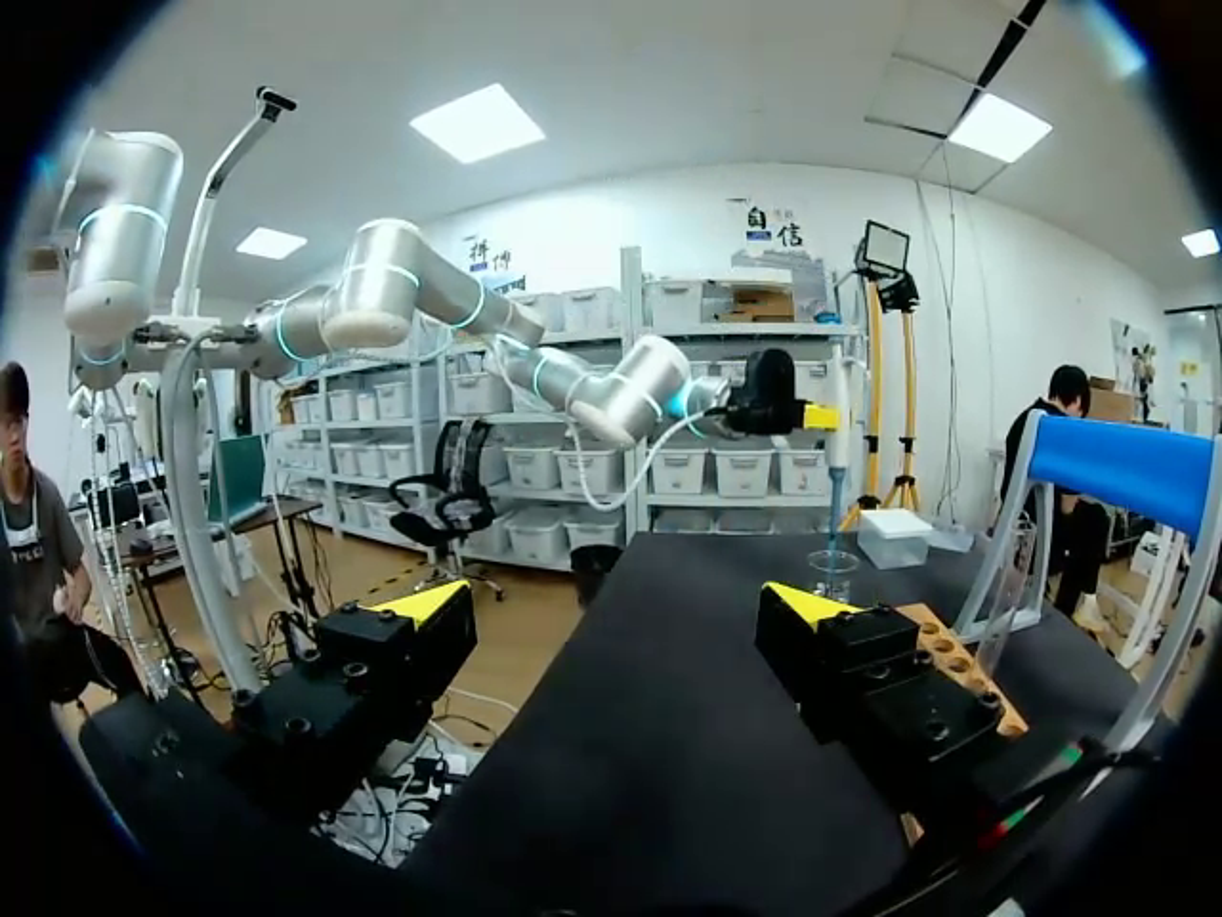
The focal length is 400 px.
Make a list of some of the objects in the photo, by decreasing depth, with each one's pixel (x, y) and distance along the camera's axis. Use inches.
1. white storage bin: [344, 455]; 103.1 in
2. white storage bin: [342, 404]; 101.4 in
3. white storage bin: [371, 465]; 99.4 in
4. white storage bin: [367, 409]; 99.3 in
5. white storage bin: [398, 457]; 95.3 in
6. white storage bin: [392, 398]; 94.7 in
7. white storage bin: [667, 520]; 88.5 in
8. white storage bin: [732, 522]; 85.3 in
9. white plastic box: [587, 526]; 85.2 in
10. white storage bin: [472, 392]; 85.0 in
11. white storage bin: [537, 533]; 84.8 in
12. white storage bin: [529, 467]; 84.2 in
13. white storage bin: [602, 467]; 78.7 in
14. black trash can: [590, 564]; 77.8 in
15. white storage bin: [674, 469]; 77.1 in
16. black office chair: [463, 507]; 75.8 in
17. white storage bin: [745, 472]; 72.2 in
18. white storage bin: [804, 470]; 70.8 in
19. white storage bin: [896, 537]; 20.5 in

